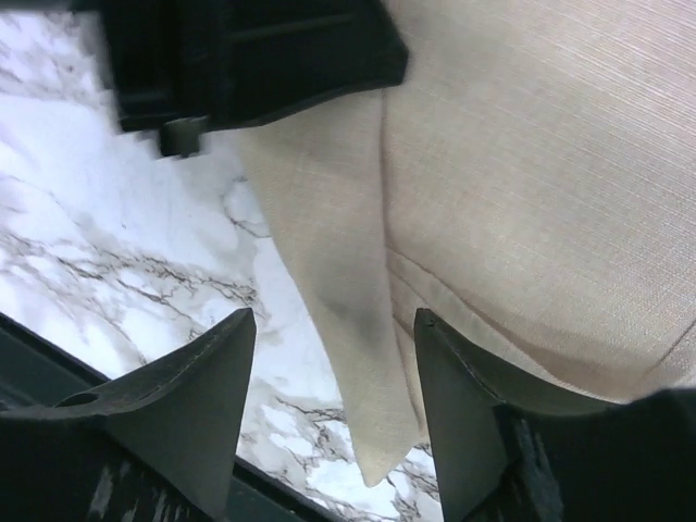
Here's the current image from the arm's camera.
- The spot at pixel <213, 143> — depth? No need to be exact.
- 0.20 meters
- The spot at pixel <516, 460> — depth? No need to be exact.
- 0.06 meters
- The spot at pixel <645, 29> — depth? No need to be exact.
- 0.14 meters
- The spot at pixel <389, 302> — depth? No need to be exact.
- 0.20 meters
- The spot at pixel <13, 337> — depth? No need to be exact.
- 0.28 meters
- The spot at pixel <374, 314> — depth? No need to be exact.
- 0.20 meters
